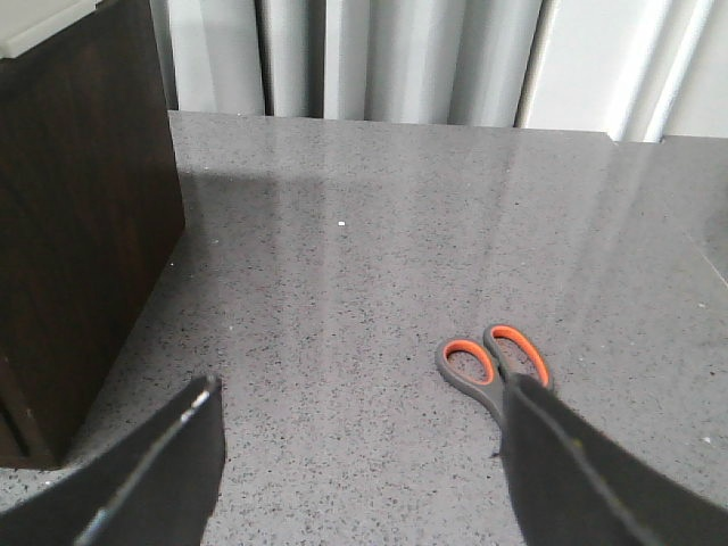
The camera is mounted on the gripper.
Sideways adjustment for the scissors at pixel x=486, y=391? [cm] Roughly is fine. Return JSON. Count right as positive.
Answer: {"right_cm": 8}
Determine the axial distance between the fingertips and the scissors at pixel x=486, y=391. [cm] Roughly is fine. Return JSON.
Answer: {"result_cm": 22}
